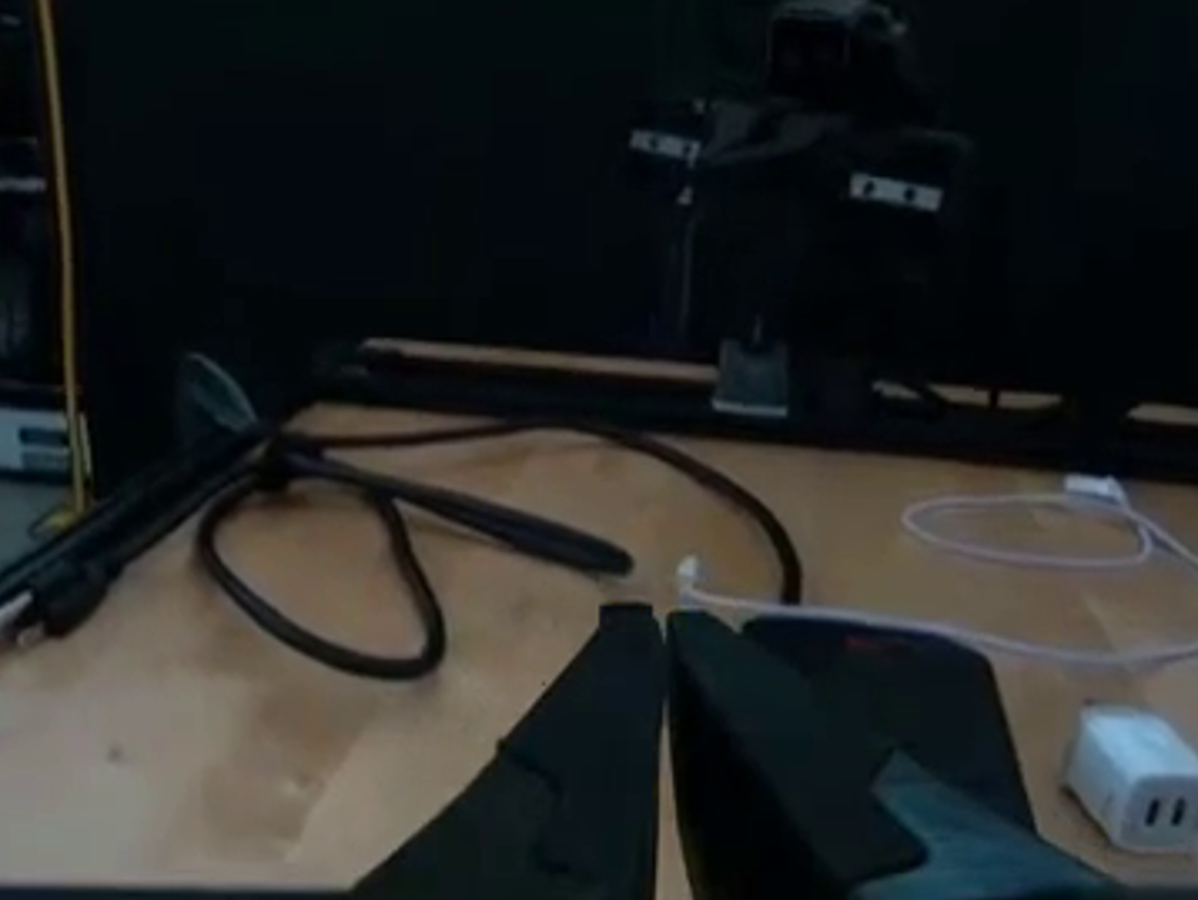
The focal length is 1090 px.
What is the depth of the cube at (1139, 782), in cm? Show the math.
Physical size: about 4.9 cm
Endpoints: (1126, 851), (1154, 713)
Apparent size = sqrt((1154 - 1126)^2 + (851 - 713)^2) = 141 px
Depth = focal length * physical size / apparent size = 1090 * 4.9 / 141 = 37.9 cm
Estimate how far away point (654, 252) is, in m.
1.183
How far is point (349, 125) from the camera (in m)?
1.247
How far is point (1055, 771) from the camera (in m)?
0.394
